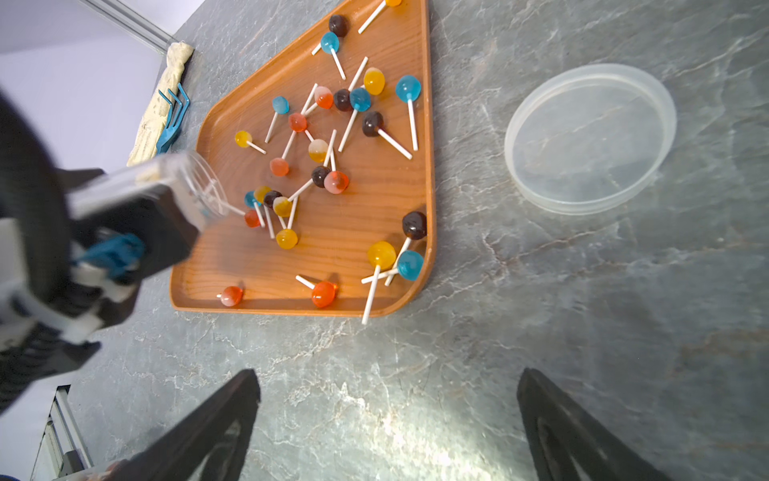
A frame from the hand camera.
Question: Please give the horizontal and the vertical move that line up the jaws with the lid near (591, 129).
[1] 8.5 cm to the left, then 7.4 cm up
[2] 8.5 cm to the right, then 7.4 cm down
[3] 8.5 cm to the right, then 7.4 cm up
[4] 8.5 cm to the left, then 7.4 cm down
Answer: [3]

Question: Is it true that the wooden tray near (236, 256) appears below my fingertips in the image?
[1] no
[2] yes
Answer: [1]

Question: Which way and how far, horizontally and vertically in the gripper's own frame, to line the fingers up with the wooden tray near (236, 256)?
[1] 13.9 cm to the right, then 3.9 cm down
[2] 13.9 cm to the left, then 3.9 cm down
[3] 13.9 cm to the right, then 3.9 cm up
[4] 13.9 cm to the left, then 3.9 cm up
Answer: [2]

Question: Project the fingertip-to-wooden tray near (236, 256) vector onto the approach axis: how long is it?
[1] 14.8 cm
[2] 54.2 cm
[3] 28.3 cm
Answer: [1]

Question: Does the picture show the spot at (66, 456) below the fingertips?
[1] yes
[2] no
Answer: [1]

